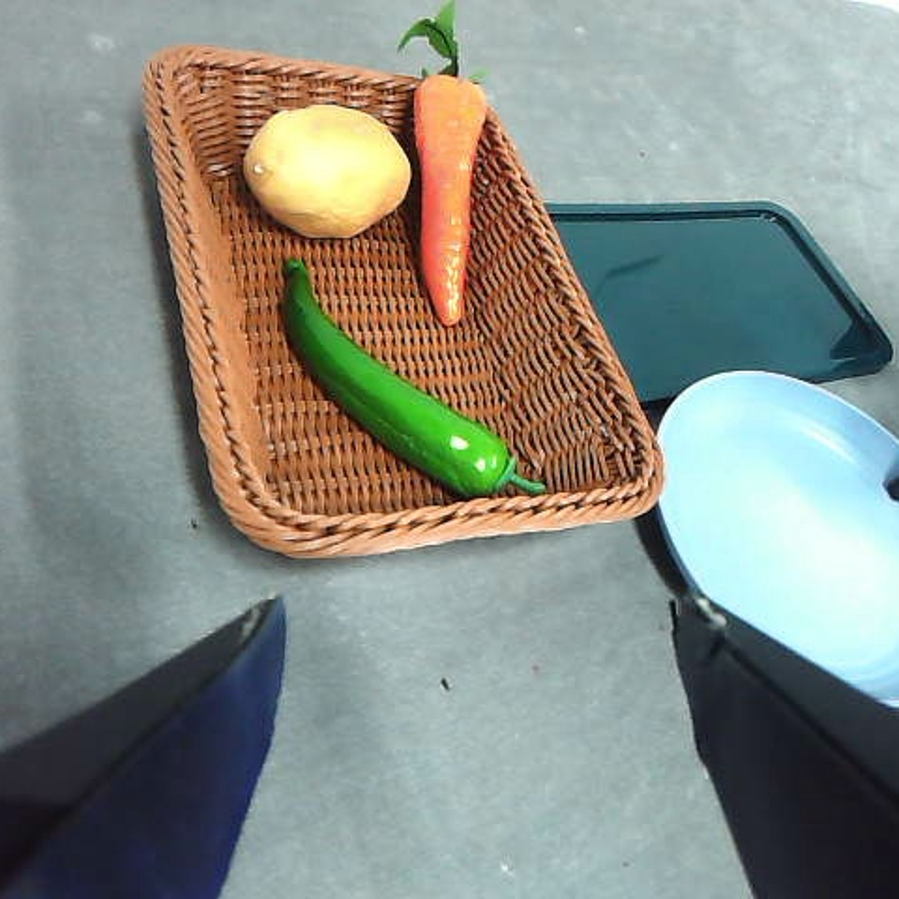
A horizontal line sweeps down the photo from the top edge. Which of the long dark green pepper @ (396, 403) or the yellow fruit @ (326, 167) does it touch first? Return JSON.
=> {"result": "the yellow fruit"}
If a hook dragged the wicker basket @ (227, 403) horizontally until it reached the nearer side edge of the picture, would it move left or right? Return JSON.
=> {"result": "left"}
